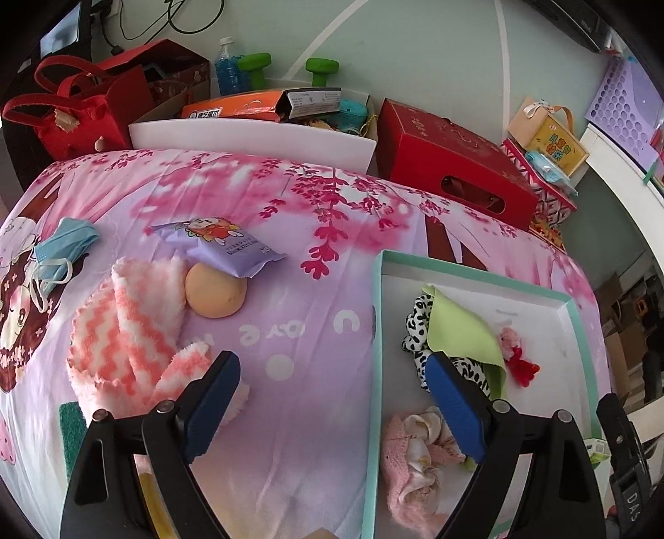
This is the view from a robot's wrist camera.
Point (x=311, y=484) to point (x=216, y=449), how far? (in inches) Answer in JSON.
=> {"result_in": 2.5}
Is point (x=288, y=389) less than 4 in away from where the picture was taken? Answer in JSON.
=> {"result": false}
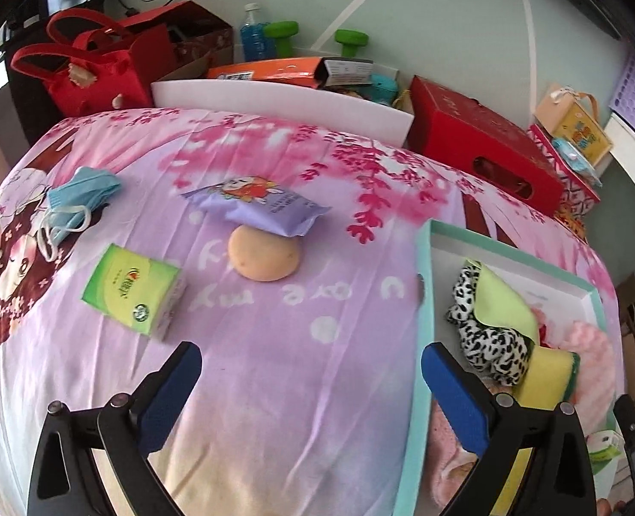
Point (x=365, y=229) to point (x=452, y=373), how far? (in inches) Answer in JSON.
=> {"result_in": 6.0}
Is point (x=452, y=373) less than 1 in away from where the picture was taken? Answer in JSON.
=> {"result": false}
